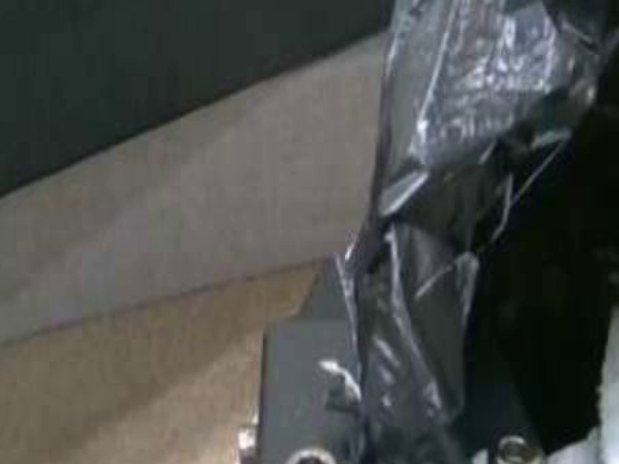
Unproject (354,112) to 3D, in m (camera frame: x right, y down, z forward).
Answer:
(0.033, -0.066, 0.513)

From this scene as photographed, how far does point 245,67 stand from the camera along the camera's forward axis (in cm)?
44.9

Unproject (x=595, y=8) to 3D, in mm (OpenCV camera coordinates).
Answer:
(43, -25, 105)

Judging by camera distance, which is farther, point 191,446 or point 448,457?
point 191,446

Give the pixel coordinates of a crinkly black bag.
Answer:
(444, 226)

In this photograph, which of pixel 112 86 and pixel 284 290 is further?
pixel 284 290

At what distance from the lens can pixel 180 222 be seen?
0.52 m

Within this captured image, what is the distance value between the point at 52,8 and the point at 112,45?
0.04 m

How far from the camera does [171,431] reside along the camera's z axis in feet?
1.64

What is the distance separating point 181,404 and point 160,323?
2.68 inches

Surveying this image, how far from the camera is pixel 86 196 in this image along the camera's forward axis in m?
0.47

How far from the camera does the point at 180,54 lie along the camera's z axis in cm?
41.3

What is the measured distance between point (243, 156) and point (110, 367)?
172mm

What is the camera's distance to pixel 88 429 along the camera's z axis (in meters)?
0.50

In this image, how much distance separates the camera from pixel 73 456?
0.49 meters

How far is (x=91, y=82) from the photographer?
385mm

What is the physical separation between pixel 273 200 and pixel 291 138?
4.6 cm

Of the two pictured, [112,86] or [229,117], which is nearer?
[112,86]
